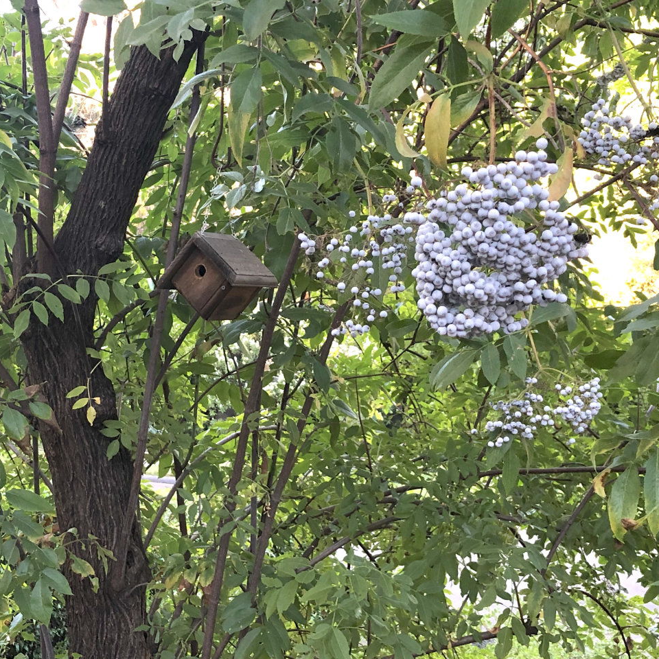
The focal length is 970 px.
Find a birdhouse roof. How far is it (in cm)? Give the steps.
Location: (223, 261)
Endpoints: (178, 253), (274, 275)
Span in the image = sqrt((274 - 178)**2 + (275 - 253)**2) = 98 px
True span ~ 17.0 cm
Distance = focal length * true span / span in the image = 970 * 17.0 / 98 = 168.3 cm
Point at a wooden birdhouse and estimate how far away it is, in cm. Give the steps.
Location: (217, 276)
Endpoints: (168, 268), (275, 285)
Span in the image = sqrt((275 - 168)**2 + (285 - 268)**2) = 108 px
True span ~ 18.9 cm
Distance = focal length * true span / span in the image = 970 * 18.9 / 108 = 169.8 cm
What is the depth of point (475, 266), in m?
1.130
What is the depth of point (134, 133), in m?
1.970
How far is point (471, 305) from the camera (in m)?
1.150
